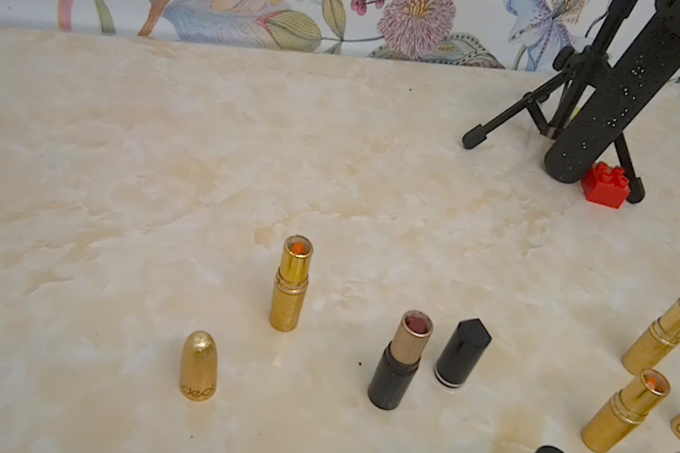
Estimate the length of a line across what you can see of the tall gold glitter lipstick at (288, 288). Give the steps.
True span ≈ 5.8 cm
Edge pixels: (278, 329), (303, 235)
Apparent span = √((303 − 278)² + (329 − 235)²) = 97 px
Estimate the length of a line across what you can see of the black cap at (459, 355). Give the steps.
True span ≈ 4.2 cm
Edge pixels: (441, 383), (481, 323)
Apparent span = √((481 − 441)² + (383 − 323)²) = 72 px
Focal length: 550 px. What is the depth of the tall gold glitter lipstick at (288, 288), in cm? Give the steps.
Depth = focal length × true span / apparent span = 550 × 5.8 / 97 = 32.9 cm
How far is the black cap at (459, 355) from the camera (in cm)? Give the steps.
Depth = focal length × true span / apparent span = 550 × 4.2 / 72 = 32.1 cm
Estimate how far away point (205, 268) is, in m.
0.35
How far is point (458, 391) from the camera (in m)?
0.34
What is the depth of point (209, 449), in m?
0.28
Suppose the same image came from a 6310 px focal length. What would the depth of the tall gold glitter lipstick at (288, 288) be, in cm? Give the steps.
Depth = focal length × true span / apparent span = 6310 × 5.8 / 97 = 377.3 cm
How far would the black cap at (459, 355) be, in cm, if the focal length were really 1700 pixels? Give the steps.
Depth = focal length × true span / apparent span = 1700 × 4.2 / 72 = 99.2 cm
